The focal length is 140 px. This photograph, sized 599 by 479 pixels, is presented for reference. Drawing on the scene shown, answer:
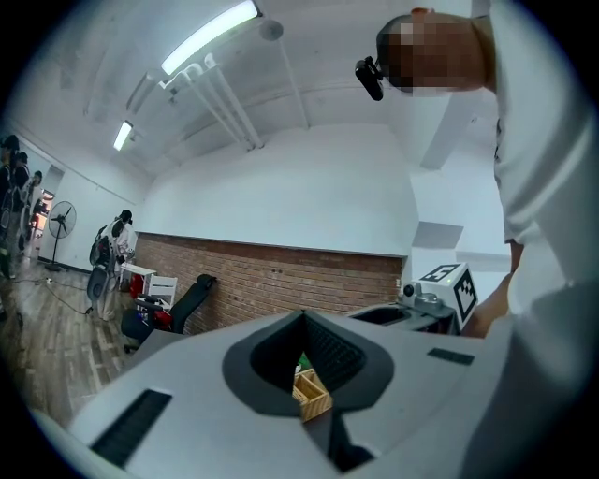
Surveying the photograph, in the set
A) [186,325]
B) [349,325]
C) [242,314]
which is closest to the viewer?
[349,325]

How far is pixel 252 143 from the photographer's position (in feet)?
5.591

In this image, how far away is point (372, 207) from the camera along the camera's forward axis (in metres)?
1.124

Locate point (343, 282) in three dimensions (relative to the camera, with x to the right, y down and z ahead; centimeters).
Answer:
(35.4, 36.3, 115.1)

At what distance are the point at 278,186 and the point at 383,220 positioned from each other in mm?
1065

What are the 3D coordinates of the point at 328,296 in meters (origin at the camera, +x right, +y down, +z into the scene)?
(0.235, 0.483, 1.146)

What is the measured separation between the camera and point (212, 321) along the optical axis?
4.367ft

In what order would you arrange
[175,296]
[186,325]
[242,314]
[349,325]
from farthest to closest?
[175,296] > [186,325] > [242,314] > [349,325]

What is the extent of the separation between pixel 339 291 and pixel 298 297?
36.6 cm

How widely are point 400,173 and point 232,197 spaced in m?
1.843

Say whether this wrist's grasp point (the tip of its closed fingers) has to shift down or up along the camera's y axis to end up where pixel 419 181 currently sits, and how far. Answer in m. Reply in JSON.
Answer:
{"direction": "up", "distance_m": 0.501}

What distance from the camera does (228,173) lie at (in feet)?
5.689

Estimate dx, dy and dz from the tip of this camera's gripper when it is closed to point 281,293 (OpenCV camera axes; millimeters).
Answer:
(-195, 444, 1142)

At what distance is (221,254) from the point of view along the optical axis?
1544mm

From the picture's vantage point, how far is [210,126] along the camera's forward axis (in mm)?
1664

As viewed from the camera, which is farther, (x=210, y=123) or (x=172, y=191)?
(x=172, y=191)

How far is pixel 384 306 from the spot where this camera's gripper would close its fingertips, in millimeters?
146

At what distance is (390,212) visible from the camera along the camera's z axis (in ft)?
3.514

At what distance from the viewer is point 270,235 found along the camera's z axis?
1.286 meters

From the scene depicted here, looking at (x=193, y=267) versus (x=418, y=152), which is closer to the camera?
(x=418, y=152)

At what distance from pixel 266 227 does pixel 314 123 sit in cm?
157.6

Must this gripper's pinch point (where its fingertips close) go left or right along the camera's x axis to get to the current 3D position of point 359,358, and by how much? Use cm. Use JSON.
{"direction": "right", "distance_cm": 2.1}

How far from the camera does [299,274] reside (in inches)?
49.62

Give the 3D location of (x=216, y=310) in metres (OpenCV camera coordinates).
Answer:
(-0.957, 0.798, 1.360)

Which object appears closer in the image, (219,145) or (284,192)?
(284,192)

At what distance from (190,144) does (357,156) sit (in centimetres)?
293.4

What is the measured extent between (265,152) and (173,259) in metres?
2.152
